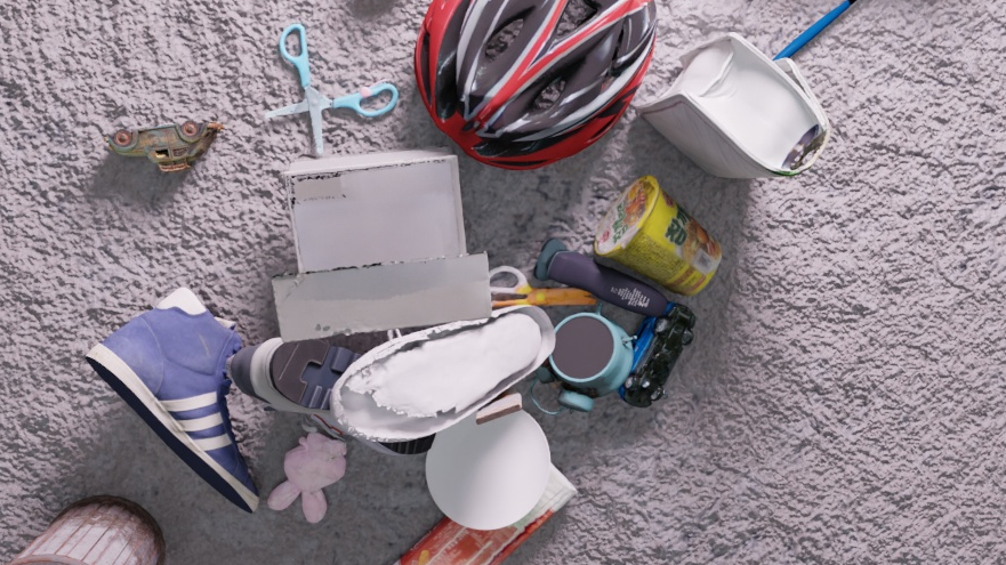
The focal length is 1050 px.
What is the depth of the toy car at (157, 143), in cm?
102.4
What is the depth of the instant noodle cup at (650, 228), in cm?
108.6
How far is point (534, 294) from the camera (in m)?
1.11
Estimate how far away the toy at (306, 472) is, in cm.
108.3
